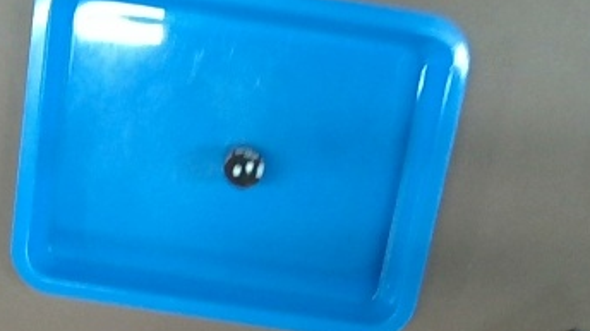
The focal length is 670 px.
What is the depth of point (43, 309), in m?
0.578
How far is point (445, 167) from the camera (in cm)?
51.9
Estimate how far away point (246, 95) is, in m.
0.538
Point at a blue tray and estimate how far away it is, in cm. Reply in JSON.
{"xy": [237, 148], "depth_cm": 54.6}
